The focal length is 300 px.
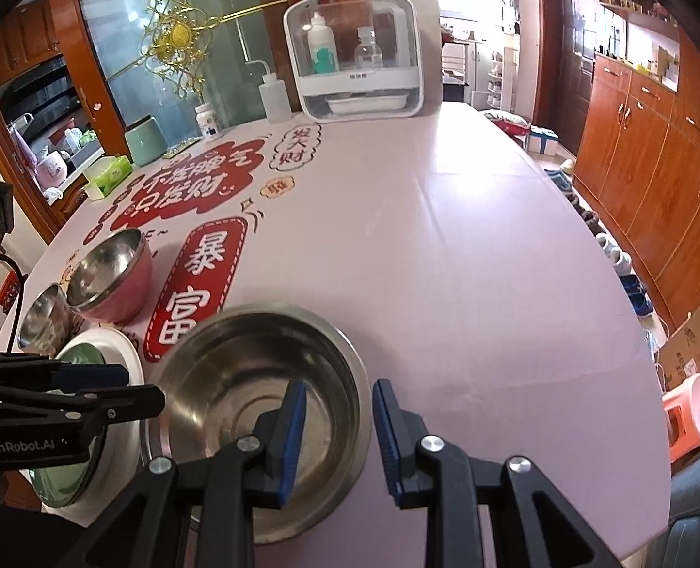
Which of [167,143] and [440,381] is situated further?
[167,143]

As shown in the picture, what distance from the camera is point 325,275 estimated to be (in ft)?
0.90

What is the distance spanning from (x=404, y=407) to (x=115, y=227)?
1.901ft

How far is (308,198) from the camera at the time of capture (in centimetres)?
36.8

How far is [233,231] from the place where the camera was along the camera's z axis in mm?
343

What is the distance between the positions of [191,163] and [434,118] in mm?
526

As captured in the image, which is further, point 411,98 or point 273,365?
point 411,98

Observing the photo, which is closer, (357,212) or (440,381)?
(440,381)

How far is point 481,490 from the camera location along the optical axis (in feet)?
0.19

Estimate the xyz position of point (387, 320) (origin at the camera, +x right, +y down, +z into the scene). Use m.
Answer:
(0.030, 0.029, 0.234)

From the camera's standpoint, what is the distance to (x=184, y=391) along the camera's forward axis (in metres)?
0.18

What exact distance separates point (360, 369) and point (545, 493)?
117mm

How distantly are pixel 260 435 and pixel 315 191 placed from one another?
0.34m

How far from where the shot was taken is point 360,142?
0.47m

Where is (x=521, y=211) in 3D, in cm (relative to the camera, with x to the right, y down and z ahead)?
(21.0, -9.2, 31.2)

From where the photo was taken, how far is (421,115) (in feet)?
1.83

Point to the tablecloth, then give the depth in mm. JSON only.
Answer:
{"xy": [434, 247], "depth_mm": 283}

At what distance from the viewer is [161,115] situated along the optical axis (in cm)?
65.6
